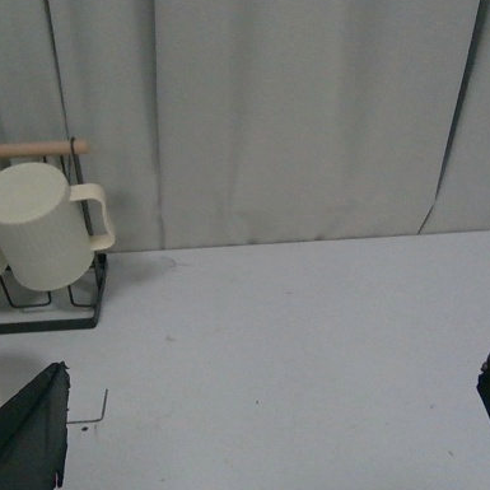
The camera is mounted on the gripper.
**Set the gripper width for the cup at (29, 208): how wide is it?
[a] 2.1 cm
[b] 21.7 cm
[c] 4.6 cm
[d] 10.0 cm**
d

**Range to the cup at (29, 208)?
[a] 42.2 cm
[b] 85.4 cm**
a

